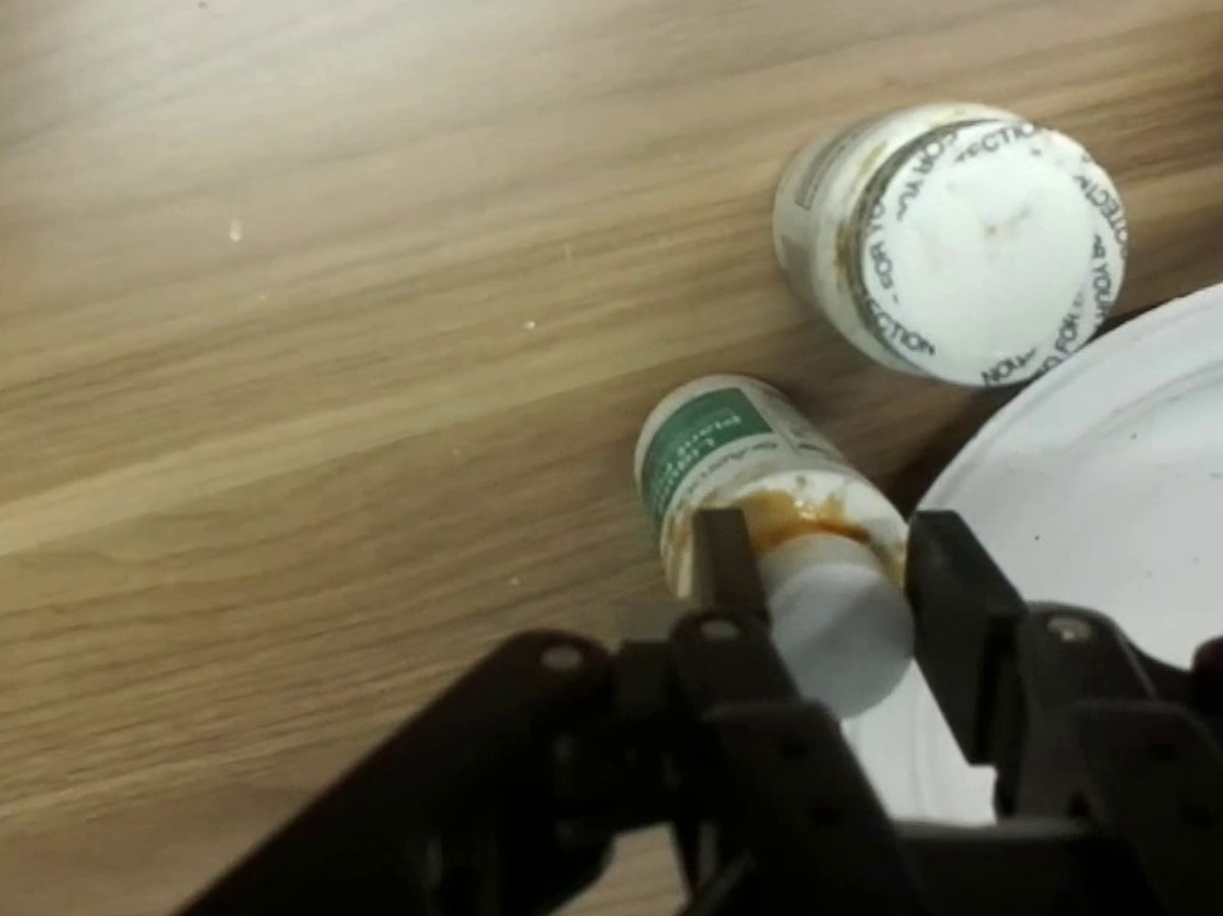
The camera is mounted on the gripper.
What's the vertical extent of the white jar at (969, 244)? About 84 millimetres
